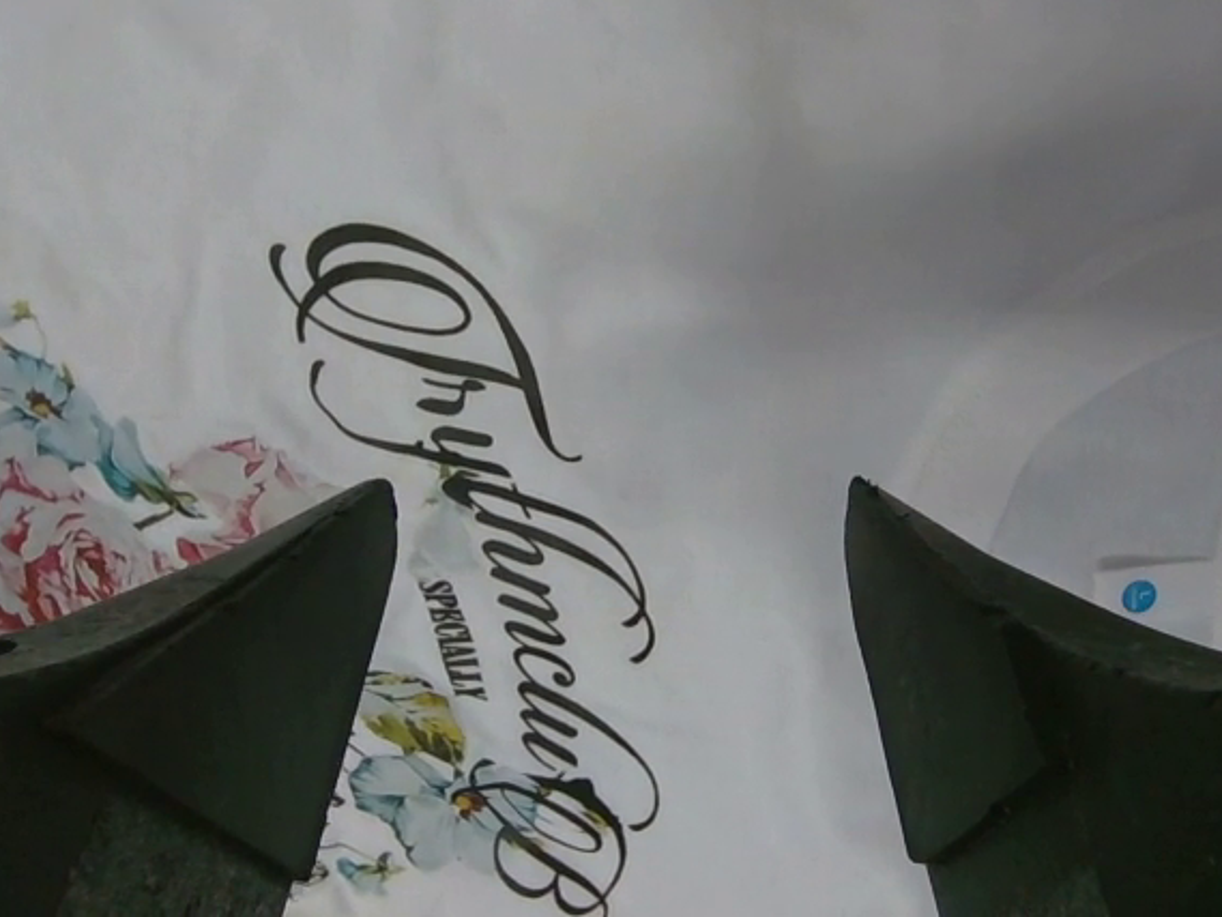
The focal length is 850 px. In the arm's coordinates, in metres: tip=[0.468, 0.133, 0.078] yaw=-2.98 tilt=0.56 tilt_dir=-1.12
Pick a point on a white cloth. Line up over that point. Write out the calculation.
White cloth: at (754, 144)
Spot straight below the gripper: (674, 384)
Error right in the image: about 0.019 m
Error up in the image: about 0.058 m
Image right, in the arm's axes = (cos(yaw), sin(yaw)) = (cos(-2.98), sin(-2.98)) = (-0.987, -0.161)
Image up, in the arm's axes = (-sin(yaw), cos(yaw)) = (0.161, -0.987)
Move = error right * image right + error up * image up = 0.019 * (-0.987, -0.161) + 0.058 * (0.161, -0.987) = (-0.009, -0.060) m
New position = tip + move = (0.468, 0.133) + (-0.009, -0.060) = (0.459, 0.073) m
Distance to move = sqrt((-0.009)^2 + (-0.060)^2) = 0.061 m
Already lined up (within 0.02 m)? 0.061 >= 0.02, so no
